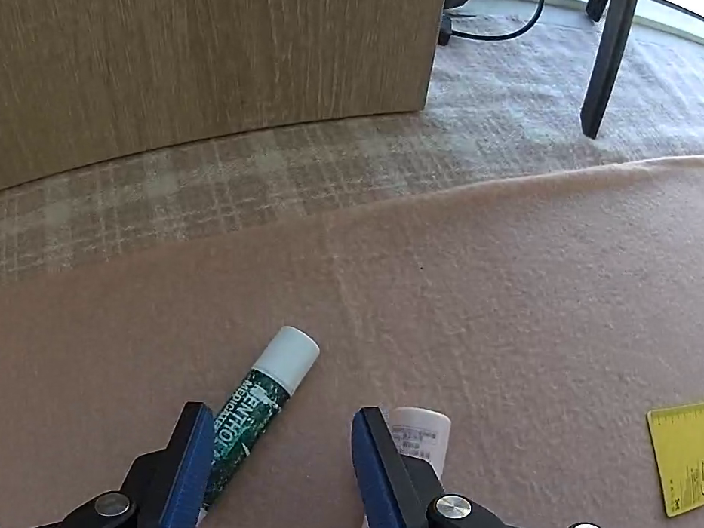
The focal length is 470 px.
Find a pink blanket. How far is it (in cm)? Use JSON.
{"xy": [507, 308], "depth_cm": 17.1}
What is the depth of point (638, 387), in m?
0.16
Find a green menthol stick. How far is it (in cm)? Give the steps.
Location: (262, 418)
Opposite edges: (226, 402), (265, 429)
Apparent size = √((265 - 226)² + (429 - 402)²) = 47 px
Real size ≈ 1.5 cm
Distance = focal length × real size / apparent size = 470 × 1.5 / 47 = 15.0 cm
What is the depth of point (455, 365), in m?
0.16
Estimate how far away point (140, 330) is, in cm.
16.2
